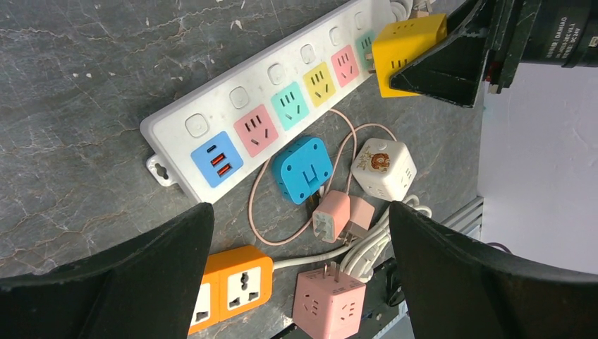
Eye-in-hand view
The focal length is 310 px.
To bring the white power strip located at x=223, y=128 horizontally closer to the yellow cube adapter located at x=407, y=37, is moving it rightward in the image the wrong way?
No

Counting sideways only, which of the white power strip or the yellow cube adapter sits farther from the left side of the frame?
The yellow cube adapter

